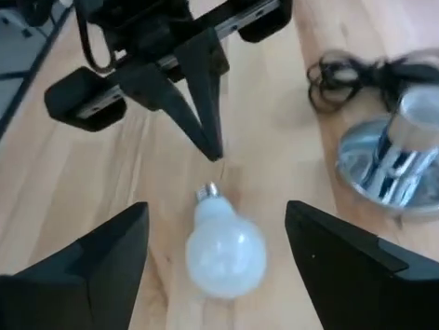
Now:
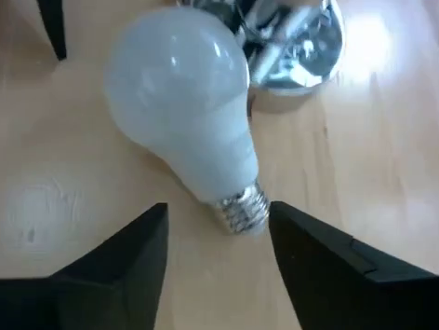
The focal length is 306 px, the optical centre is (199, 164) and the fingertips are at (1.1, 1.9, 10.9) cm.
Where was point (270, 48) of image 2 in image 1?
[406, 181]
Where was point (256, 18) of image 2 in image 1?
[391, 165]
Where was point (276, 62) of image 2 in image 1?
[414, 189]
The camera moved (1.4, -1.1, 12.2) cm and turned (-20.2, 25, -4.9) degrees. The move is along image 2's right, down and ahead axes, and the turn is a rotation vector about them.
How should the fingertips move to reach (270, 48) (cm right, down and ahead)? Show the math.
In image 1: (406, 181)
Lens distortion: small
Corrected for the turn = (406, 181) rotated by (20.2, -25, 4.9) degrees = (253, 86)
Shift in y = 86 - 48 = 38 px
Pixels from centre = 86 - 164 = -78 px
Depth = (focal length * move down - pixels from centre * move ahead) / shift = (306 * (-1.1) - (-78) * 12.2) / 38 = (-336.6 - (-951.6)) / 38 = 615 / 38 = 16.2 cm
Right of the camera = (x - centre x) * depth / focal length = (270 - 199) * 16.2 / 306 = 3.8 cm
Down from the camera = (y - centre y) * depth / focal length = (48 - 164) * 16.2 / 306 = -6.1 cm
From the fingertips = (right, down, depth) - fingertips = (3.8, -6.1, 16.2) - (1.1, 1.9, 10.9) = (2.7, -8.0, 5.3) cm
Between the fingers? no
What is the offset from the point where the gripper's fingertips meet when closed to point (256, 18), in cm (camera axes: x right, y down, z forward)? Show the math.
In image 1: (391, 165)
Lens distortion: small
Corrected for the turn = (391, 165) rotated by (20.2, -25, 4.9) degrees = (245, 69)
Shift in y = 69 - 18 = 51 px
Pixels from centre = 69 - 164 = -95 px
Depth = (focal length * move down - pixels from centre * move ahead) / shift = (306 * (-1.1) - (-95) * 12.2) / 51 = (-336.6 - (-1159)) / 51 = 822.4 / 51 = 16.1 cm
Right of the camera = (x - centre x) * depth / focal length = (256 - 199) * 16.1 / 306 = 3.0 cm
Down from the camera = (y - centre y) * depth / focal length = (18 - 164) * 16.1 / 306 = -7.7 cm
From the fingertips = (right, down, depth) - fingertips = (3.0, -7.7, 16.1) - (1.1, 1.9, 10.9) = (1.9, -9.6, 5.2) cm
Between the fingers? no
